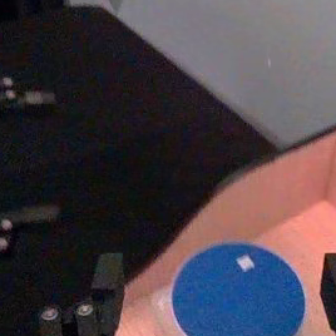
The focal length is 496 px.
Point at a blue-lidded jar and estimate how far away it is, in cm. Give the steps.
Position in the image: (239, 302)
Endpoints: (172, 301), (305, 301)
Apparent span = 305 - 172 = 133 px
True span ≈ 5.2 cm
Distance = focal length × true span / apparent span = 496 × 5.2 / 133 = 19.4 cm
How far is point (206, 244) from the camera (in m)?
0.263
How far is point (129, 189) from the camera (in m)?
0.443
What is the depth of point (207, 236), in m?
0.261
